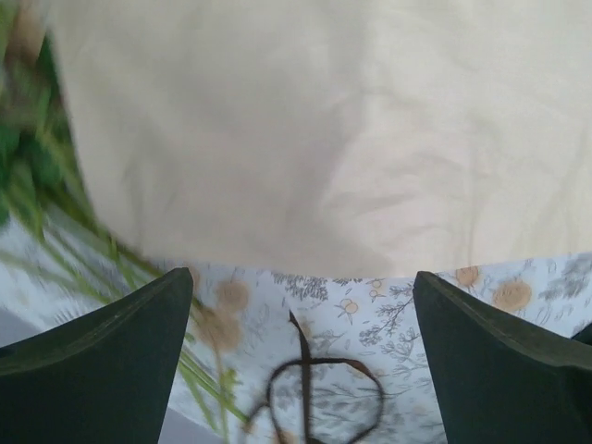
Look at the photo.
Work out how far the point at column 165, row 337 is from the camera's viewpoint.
12.2 cm
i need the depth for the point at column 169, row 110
28.4 cm
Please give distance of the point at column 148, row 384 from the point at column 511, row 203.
25.4 cm
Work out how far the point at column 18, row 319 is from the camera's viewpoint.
38.8 cm
